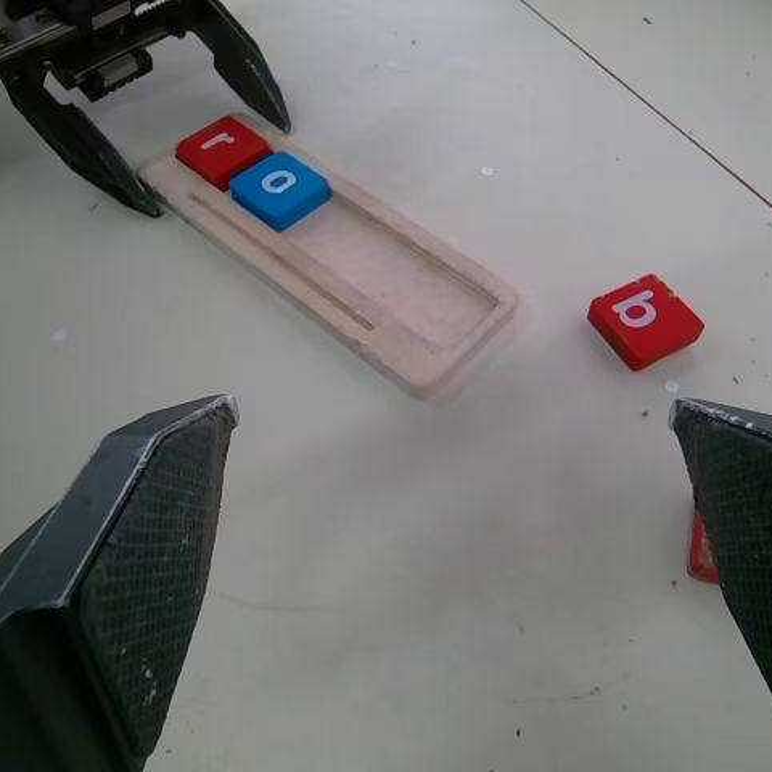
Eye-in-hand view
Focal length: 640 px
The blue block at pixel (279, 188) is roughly 1.2 inches across.
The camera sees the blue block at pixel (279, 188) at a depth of 10.3 inches.
